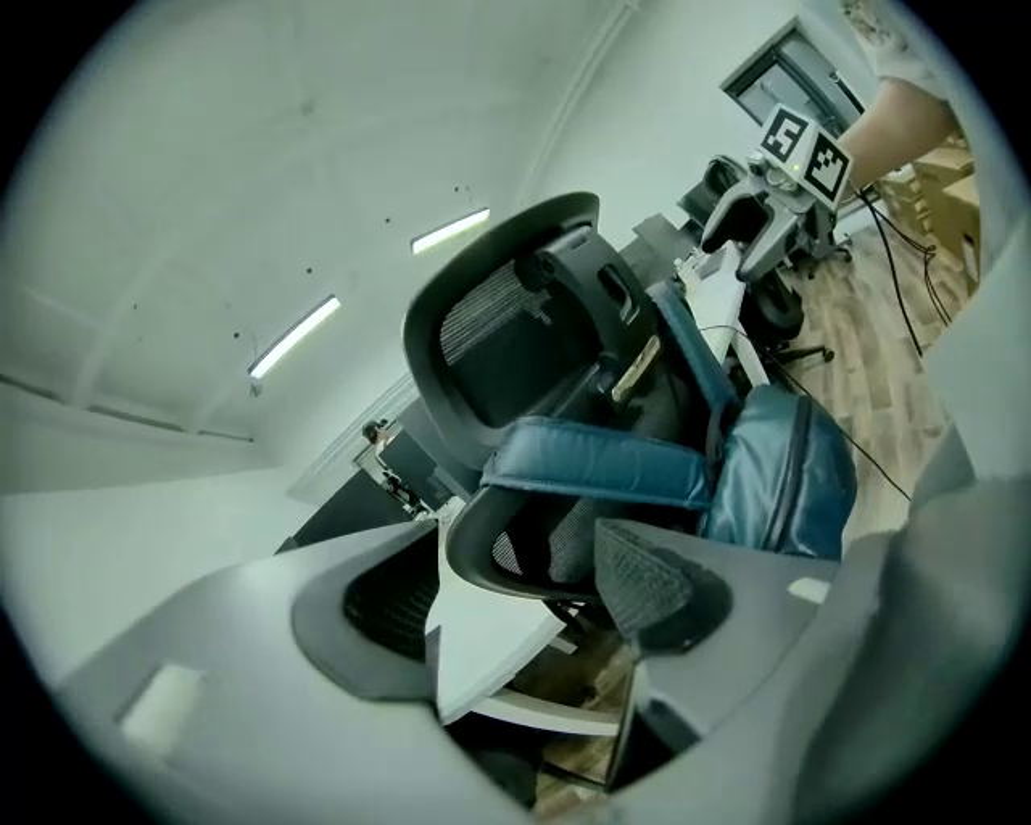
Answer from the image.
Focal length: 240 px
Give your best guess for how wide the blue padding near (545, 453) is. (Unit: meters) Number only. 0.06
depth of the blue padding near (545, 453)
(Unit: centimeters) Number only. 19
